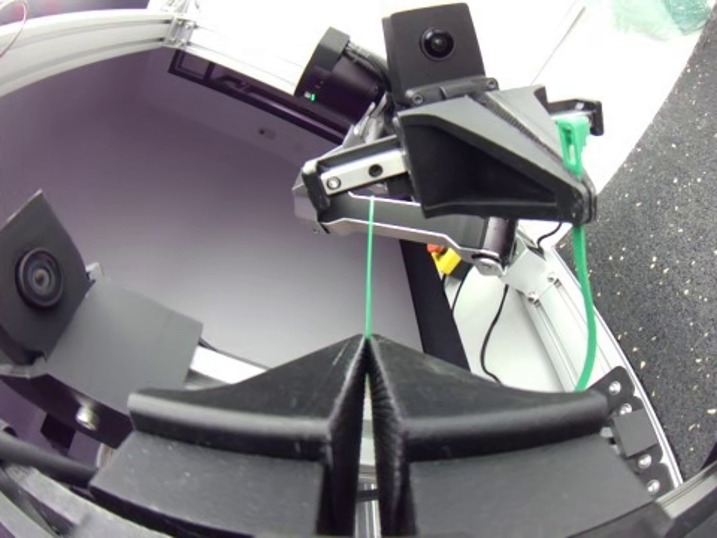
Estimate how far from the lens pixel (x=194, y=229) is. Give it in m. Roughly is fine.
Approximately 1.7 meters.
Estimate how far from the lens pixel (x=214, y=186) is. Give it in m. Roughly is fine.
Approximately 2.0 meters.
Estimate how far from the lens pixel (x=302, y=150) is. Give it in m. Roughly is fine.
Approximately 2.8 meters.
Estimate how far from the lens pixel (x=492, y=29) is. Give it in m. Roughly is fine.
Approximately 0.6 meters.
